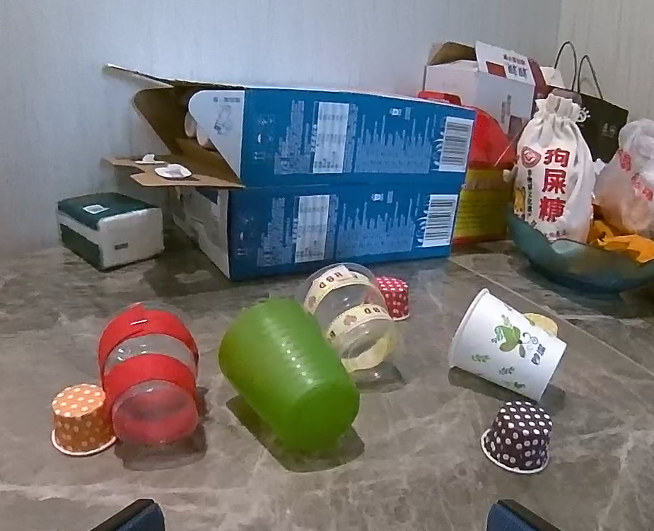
more distant of the white printed paper cup at (506, 353) / the bowl at (586, 261)	bowl
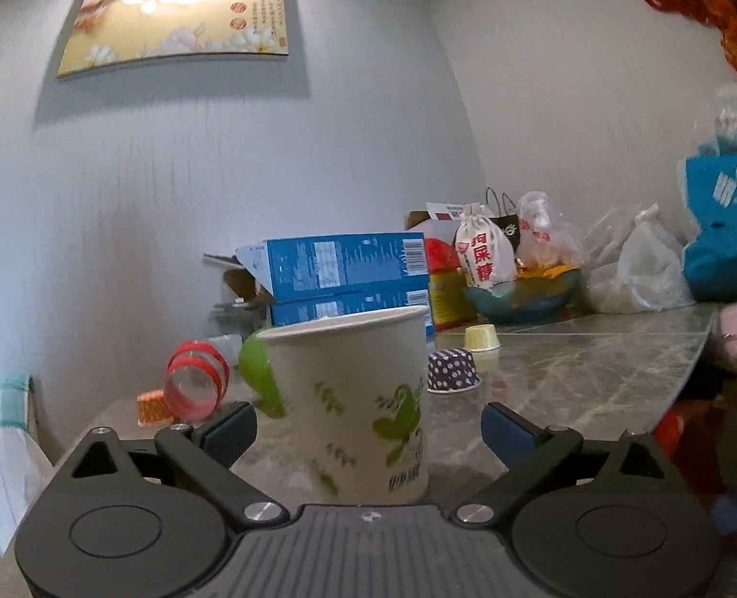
more distant of the yellow liner at (482, 338) / the dotted cupcake liner at (453, 371)	yellow liner
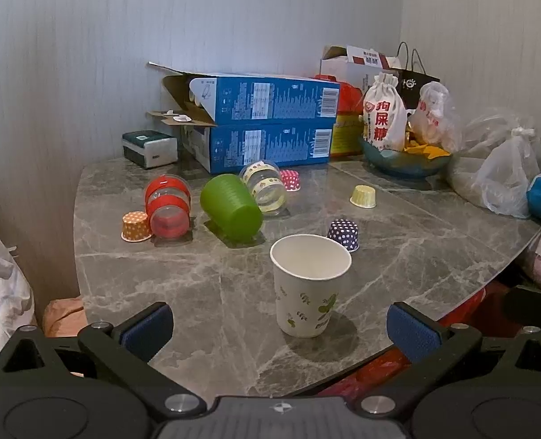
more distant of the green cup at (230, 205) / the spot at pixel (338, 269)	green cup at (230, 205)
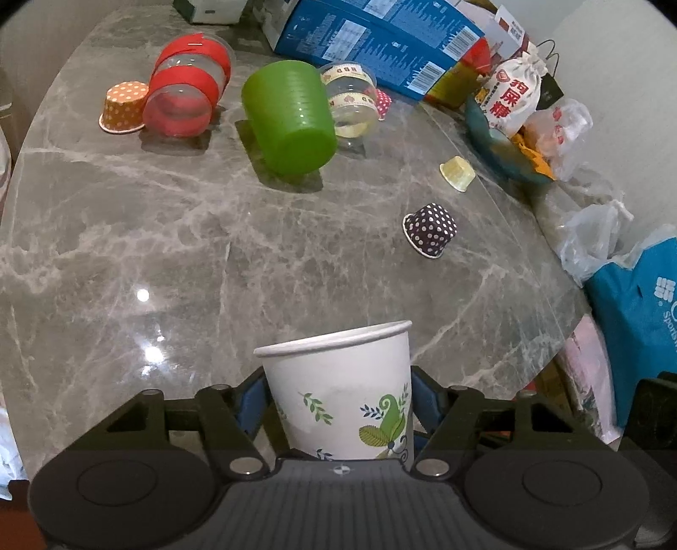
more distant of the green cup at (292, 123) / the spot at pixel (499, 53)	spot at pixel (499, 53)
